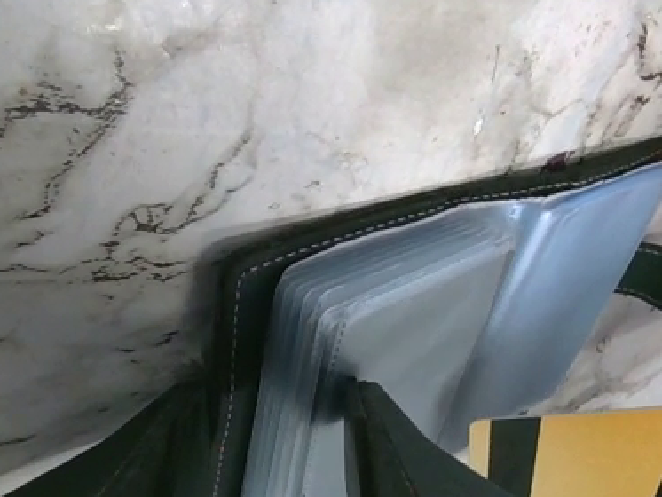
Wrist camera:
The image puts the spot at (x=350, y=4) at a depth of 11.6 cm.
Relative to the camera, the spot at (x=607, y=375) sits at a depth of 32.7 cm.
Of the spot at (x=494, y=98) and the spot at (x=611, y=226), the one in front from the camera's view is the spot at (x=494, y=98).
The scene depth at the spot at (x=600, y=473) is 19.0 cm.
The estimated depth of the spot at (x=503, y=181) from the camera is 16.9 cm.
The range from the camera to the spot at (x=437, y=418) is 19.1 cm.
